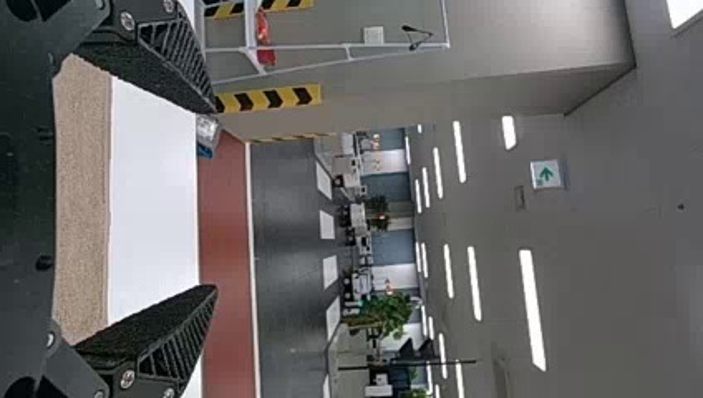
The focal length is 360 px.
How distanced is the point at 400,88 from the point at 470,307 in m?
5.736

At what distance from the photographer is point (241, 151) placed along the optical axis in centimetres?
321.9

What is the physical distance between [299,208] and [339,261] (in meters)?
4.150

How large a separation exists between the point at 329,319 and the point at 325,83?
5573mm

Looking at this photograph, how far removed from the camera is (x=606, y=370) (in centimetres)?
266.4

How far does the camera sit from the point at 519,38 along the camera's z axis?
217.5cm

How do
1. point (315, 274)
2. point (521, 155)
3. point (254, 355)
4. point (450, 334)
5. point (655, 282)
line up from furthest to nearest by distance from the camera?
point (450, 334), point (315, 274), point (521, 155), point (254, 355), point (655, 282)

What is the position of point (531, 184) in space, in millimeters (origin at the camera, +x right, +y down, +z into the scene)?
(1816, -131, 3734)

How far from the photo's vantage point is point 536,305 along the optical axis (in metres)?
3.802

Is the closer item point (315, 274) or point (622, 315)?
point (622, 315)

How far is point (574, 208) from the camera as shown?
2923 mm

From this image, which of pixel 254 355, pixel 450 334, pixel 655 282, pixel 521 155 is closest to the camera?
pixel 655 282

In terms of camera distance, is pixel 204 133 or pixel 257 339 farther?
pixel 257 339

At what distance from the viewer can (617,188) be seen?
7.802 ft

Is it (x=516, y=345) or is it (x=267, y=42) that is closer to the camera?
(x=267, y=42)

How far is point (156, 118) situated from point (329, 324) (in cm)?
684.9

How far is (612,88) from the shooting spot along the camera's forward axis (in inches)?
92.34

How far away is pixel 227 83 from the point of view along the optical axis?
2.270 metres

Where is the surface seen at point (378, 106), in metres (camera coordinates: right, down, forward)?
(0.152, -0.629, 2.504)

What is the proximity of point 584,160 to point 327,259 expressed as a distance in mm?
5458

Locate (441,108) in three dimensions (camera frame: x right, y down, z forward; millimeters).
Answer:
(621, -650, 2631)

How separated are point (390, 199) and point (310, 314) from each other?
6656 millimetres

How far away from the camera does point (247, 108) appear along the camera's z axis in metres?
2.318
